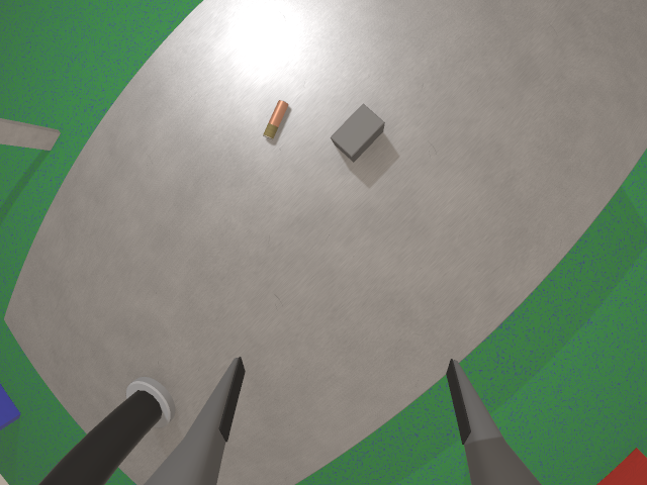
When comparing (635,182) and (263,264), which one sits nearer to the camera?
(263,264)

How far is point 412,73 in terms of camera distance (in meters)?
0.40

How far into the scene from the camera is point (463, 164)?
408 mm

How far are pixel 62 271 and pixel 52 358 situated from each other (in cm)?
19.8

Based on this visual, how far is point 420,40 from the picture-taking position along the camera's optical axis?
0.40 metres

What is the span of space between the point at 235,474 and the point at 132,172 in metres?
0.52

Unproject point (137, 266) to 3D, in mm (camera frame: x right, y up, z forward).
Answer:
(-279, -35, 480)

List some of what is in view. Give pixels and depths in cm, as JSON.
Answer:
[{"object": "block", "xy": [358, 132], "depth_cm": 37.3}, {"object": "battery", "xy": [275, 119], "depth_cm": 41.9}]

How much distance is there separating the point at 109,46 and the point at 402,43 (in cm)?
170.5

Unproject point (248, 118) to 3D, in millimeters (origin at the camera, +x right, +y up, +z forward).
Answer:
(-100, 162, 437)

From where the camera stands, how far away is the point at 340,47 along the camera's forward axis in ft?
1.35

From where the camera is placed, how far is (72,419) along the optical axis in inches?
64.74

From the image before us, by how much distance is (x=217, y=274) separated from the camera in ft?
1.52

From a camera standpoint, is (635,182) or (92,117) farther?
(92,117)

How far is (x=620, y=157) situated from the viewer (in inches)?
14.63

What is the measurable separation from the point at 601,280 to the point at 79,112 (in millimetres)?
2599

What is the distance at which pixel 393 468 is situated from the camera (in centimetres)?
138.6

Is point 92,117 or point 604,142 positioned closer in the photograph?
point 604,142
